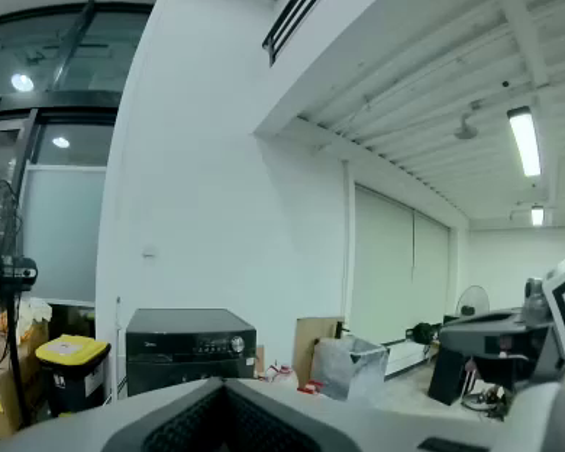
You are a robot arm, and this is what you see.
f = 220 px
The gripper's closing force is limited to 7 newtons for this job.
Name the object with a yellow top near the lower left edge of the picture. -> It is a dark bin with a yellow lid.
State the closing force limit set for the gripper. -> The closing force limit is 7 newtons.
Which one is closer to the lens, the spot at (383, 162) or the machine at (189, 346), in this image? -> the machine at (189, 346)
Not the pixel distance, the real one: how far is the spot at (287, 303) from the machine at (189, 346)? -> 4.1 feet
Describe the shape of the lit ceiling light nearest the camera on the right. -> It is a long, narrow rectangle.
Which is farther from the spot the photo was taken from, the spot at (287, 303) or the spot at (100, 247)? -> the spot at (287, 303)
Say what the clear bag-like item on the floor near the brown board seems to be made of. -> It seems to be made of thin, see-through plastic.
